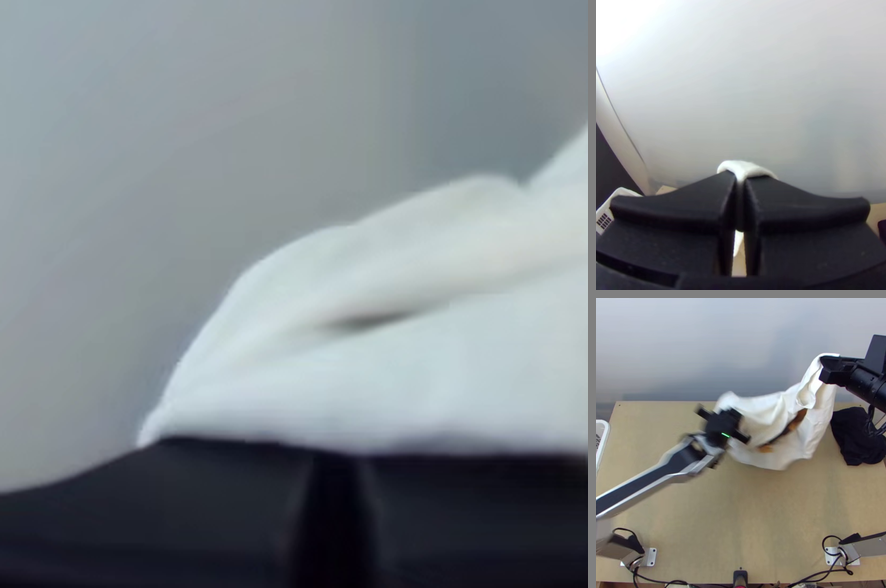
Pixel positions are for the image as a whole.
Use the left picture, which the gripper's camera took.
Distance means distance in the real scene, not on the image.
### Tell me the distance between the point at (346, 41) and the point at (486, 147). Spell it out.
fifteen centimetres

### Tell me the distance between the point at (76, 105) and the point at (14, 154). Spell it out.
six centimetres

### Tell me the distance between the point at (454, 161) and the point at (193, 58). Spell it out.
twenty-two centimetres

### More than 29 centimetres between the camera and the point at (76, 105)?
yes

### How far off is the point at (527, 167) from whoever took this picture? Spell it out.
fifty-eight centimetres

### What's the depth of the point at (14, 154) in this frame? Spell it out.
forty-seven centimetres

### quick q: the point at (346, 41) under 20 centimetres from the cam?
no

